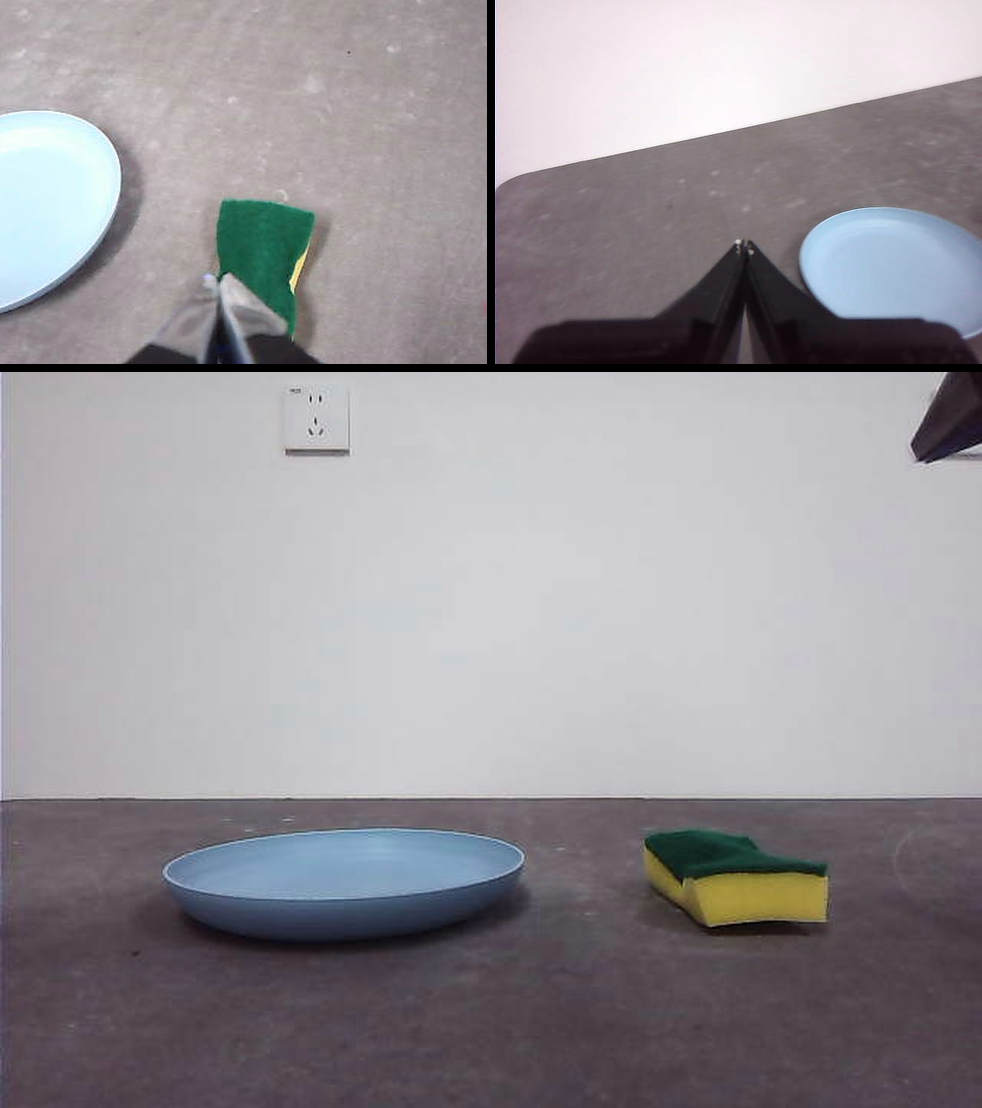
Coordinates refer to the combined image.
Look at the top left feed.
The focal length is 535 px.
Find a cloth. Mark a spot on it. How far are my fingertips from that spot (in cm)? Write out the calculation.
Where the fingertips would meet: at (219, 293), depth ~ 13.4 cm
Cloth: at (265, 246), depth ~ 35.4 cm
Forward = object depth - fingertip depth = 35.4 - 13.4 = 22.0 cm
Right of the fingertips ~ 3.0 cm
Down from the fingertips ~ 1.2 cm
Straight-line distance = sqrt(forward**2 + right**2 + down**2) = sqrt(22.0**2 + 3.0**2 + 1.2**2) = 22.2 cm
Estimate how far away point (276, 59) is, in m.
0.527
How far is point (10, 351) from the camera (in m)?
0.371
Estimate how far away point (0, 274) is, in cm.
40.2
